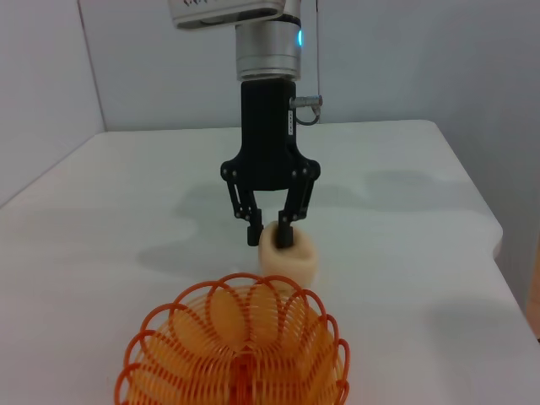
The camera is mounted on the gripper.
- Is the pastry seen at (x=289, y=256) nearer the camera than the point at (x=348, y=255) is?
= yes
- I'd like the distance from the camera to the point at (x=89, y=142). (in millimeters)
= 867
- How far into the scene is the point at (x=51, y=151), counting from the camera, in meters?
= 0.752
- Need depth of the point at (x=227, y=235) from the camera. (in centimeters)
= 55.0
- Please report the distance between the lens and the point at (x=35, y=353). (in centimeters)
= 40.0
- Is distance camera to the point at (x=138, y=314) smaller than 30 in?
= yes
